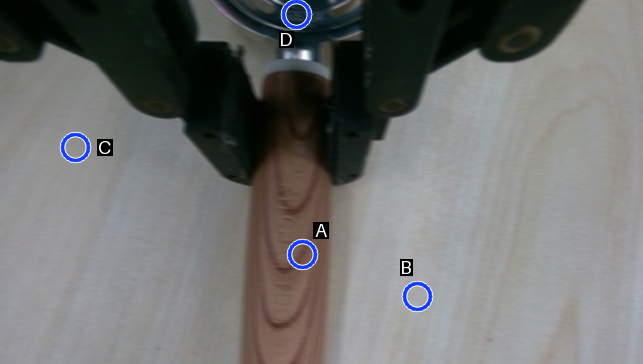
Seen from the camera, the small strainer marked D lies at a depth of 85 millimetres.
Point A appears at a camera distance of 77 millimetres.
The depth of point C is 114 millimetres.
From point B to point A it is 48 millimetres.
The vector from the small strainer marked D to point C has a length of 90 millimetres.
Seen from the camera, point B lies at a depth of 103 millimetres.
